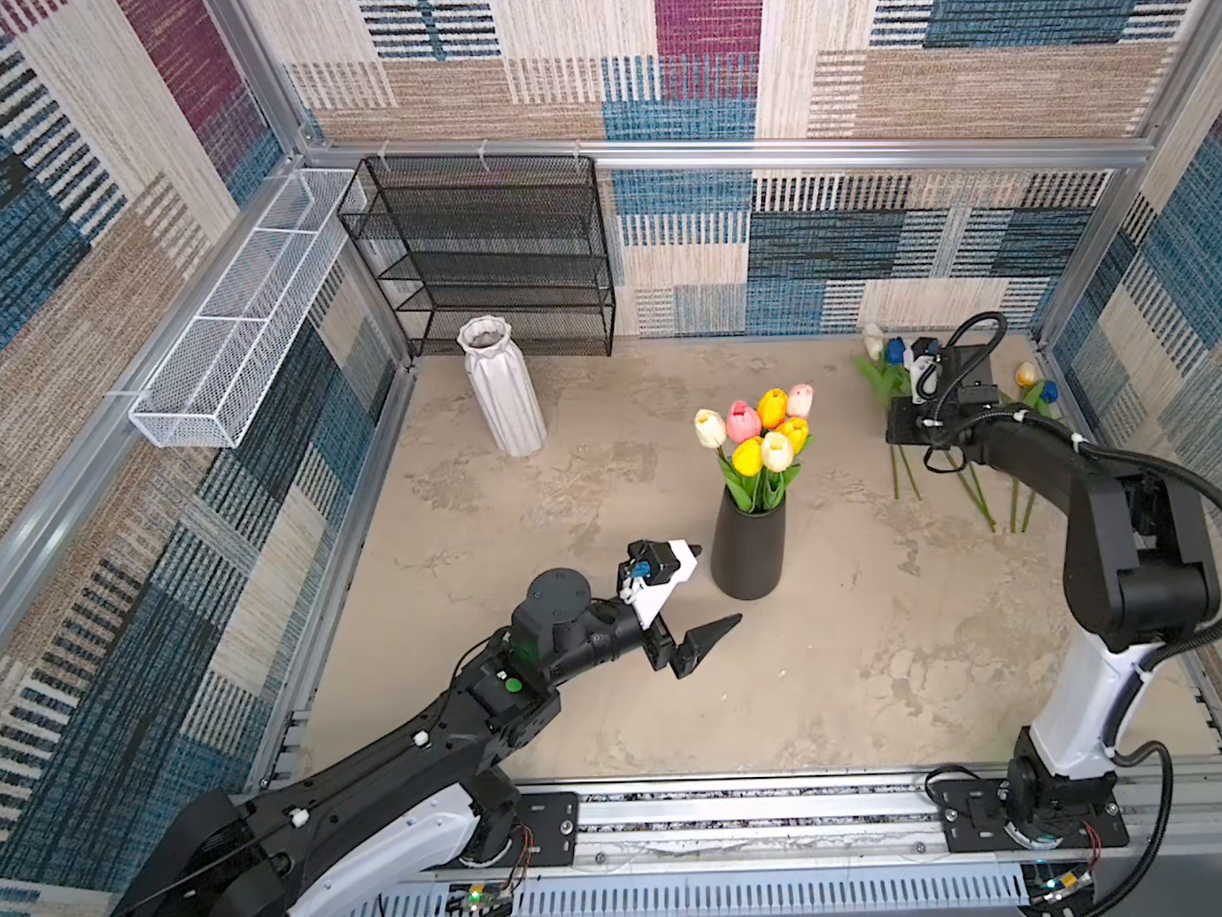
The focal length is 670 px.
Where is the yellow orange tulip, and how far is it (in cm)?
(772, 403), 72.2 cm
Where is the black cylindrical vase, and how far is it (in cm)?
(755, 541), 88.6 cm
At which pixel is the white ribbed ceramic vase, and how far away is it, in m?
(527, 431), 1.043 m
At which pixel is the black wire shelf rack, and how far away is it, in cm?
(544, 275), 117.3 cm
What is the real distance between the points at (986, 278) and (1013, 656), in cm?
65.2
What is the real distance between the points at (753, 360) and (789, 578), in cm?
42.3
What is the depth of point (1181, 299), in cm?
94.0
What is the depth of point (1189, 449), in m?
0.931
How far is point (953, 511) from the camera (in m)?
1.016
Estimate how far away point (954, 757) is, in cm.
79.4
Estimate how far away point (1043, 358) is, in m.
1.260
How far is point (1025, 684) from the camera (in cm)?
85.1
